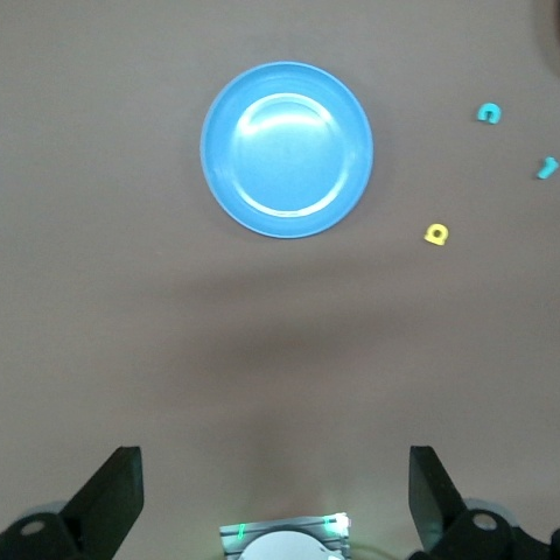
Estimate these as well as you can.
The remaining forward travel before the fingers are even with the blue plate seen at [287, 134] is 39 cm.
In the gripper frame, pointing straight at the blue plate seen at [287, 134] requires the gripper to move up.
